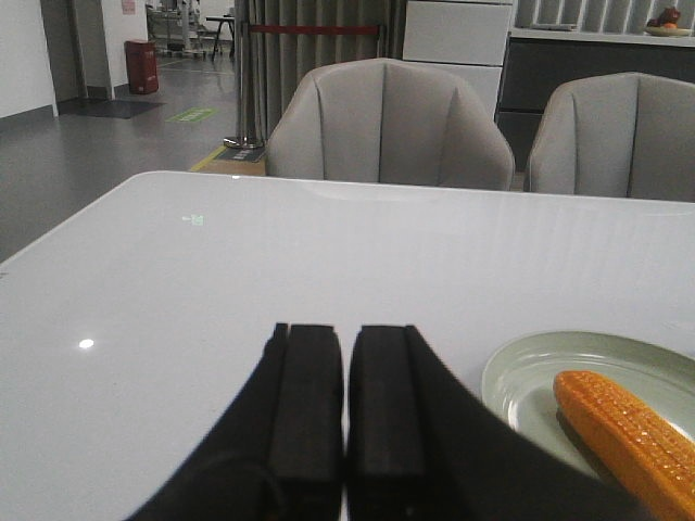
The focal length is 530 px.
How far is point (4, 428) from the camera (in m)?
0.35
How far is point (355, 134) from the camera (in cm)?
111.7
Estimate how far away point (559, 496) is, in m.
0.06
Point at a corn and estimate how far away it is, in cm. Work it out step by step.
Location: (645, 453)
Edges: (607, 466), (657, 414)
Size in pixels = sqrt((657 - 607)**2 + (466 - 414)**2) = 72 px
Real size ~ 4.3 cm
Distance from the camera = focal length * real size / size in pixels = 530 * 4.3 / 72 = 31.7 cm
